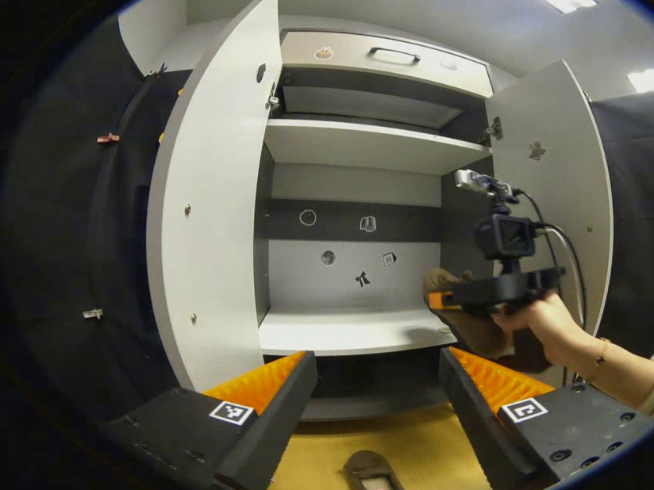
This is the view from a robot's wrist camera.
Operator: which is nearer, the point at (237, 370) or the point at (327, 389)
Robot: The point at (237, 370)
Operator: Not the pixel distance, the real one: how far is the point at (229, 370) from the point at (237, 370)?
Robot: Approximately 1.2 in
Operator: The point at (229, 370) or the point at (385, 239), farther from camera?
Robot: The point at (385, 239)
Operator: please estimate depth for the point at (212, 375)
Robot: Approximately 7.9 in
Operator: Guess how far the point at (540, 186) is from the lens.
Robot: Approximately 12.1 in
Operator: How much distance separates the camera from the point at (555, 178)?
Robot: Approximately 10.5 in
